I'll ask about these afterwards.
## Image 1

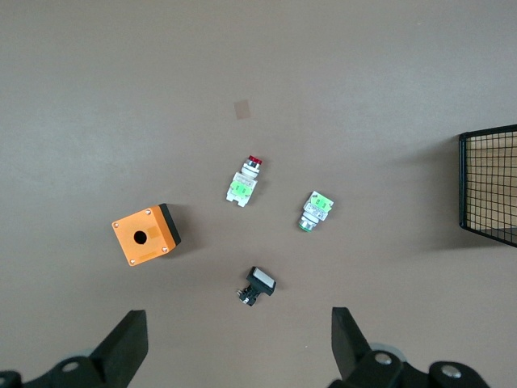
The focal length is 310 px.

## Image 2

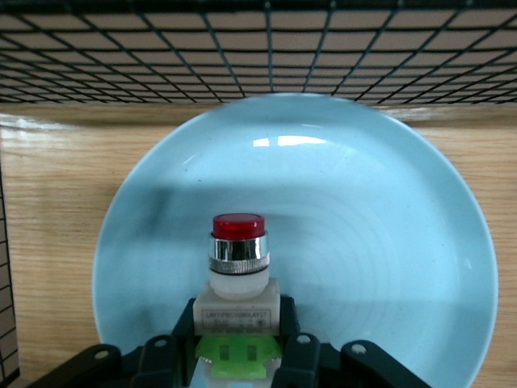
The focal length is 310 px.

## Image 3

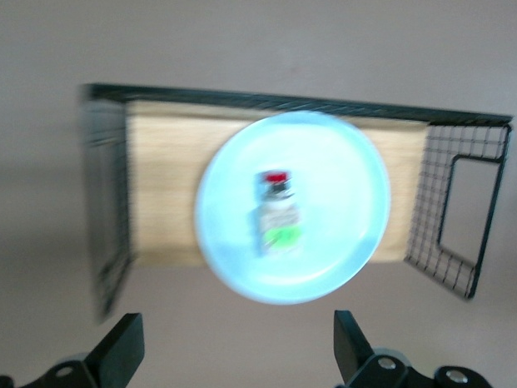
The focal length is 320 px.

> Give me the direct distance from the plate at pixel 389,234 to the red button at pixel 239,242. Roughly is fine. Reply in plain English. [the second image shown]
The distance is about 0.08 m.
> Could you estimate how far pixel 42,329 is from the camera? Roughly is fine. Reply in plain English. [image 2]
Somewhere near 0.18 m.
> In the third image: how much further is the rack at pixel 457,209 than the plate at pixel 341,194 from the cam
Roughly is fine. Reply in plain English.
Roughly 0.21 m.
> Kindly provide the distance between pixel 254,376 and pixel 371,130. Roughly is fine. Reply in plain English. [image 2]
Straight line: 0.12 m.
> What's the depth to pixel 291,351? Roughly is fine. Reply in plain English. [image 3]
It's about 0.56 m away.
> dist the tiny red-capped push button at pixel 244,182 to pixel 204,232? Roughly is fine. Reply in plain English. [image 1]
I get 0.12 m.
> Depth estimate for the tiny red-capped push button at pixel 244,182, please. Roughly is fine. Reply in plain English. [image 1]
It's roughly 0.51 m from the lens.
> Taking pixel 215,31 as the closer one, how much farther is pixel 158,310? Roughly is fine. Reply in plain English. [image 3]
I'd say 0.08 m.
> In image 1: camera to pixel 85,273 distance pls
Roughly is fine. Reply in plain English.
0.57 m or so.
